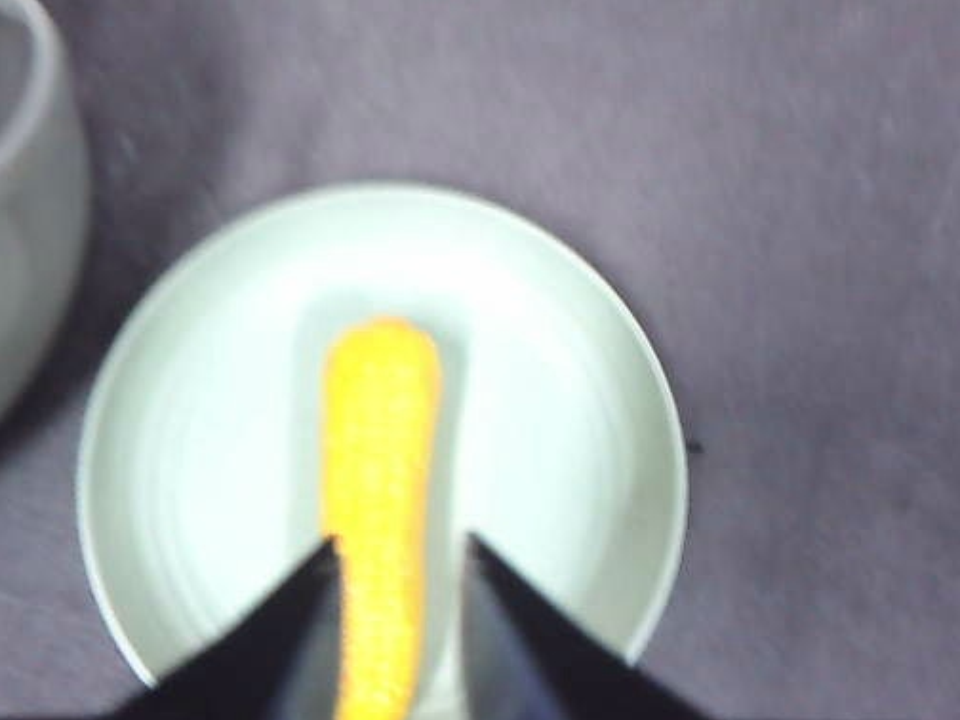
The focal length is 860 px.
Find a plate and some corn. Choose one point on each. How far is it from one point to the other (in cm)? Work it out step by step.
Plate: pixel (560, 444), depth ≈ 30.7 cm
Corn: pixel (381, 372), depth ≈ 28.0 cm
Difference in the image plane ≈ 6.8 cm
Depth difference = 30.7 - 28.0 = 2.7 cm
Straight-line distance = √(difference in the image plane² + depth difference²) = √(6.8² + 2.7²) = 7.3 cm
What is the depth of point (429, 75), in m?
0.361
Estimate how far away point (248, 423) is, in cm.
31.6
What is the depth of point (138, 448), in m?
0.306
